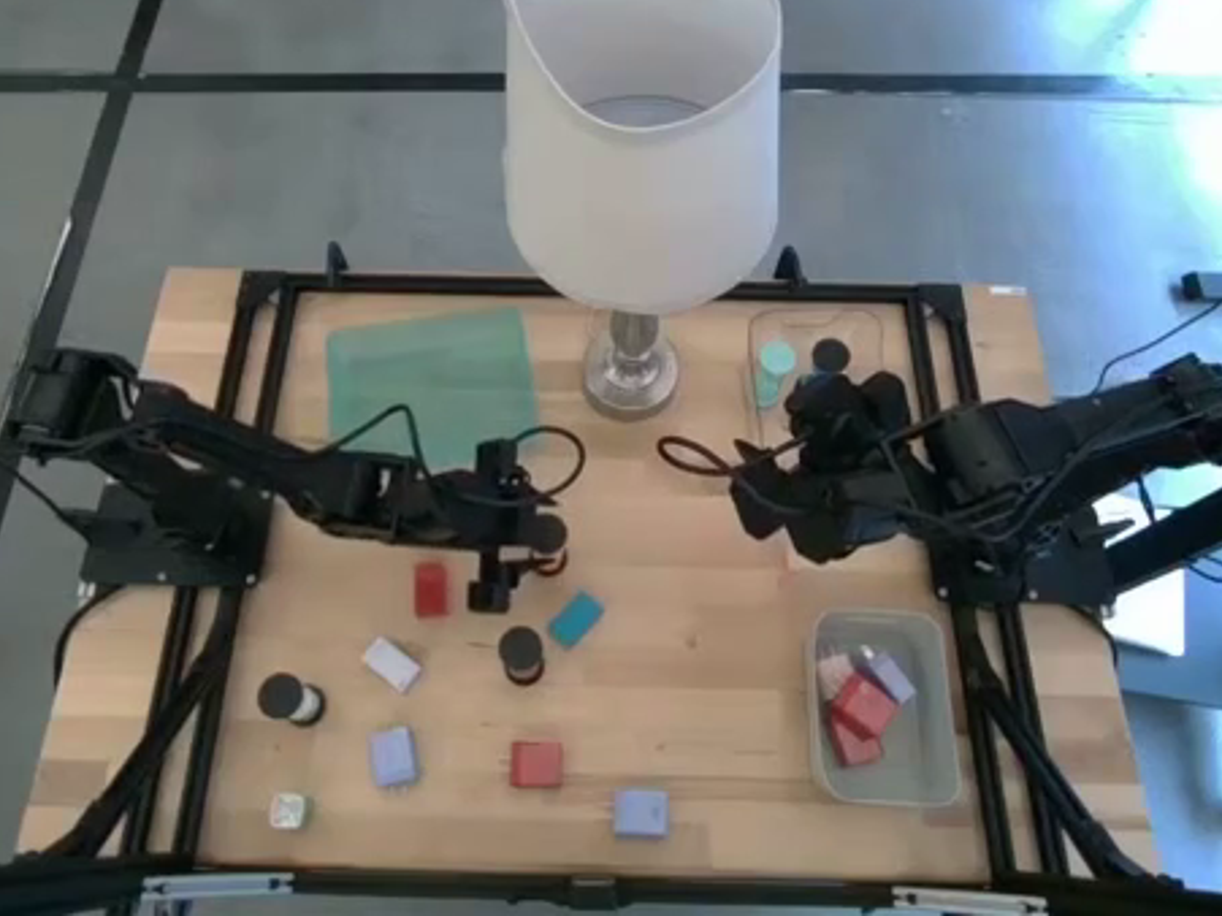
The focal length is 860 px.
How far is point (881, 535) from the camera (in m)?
0.625
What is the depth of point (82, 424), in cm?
69.6
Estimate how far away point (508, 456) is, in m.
0.904
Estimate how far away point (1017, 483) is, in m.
0.584
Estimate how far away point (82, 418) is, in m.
0.695
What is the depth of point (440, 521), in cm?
77.2
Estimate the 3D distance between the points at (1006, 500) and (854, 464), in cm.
12.4
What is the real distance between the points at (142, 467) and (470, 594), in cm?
33.8
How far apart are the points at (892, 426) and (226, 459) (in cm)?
57.3
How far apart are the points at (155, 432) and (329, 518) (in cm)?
17.1
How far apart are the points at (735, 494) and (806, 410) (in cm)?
9.1
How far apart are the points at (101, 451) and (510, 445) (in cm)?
37.9
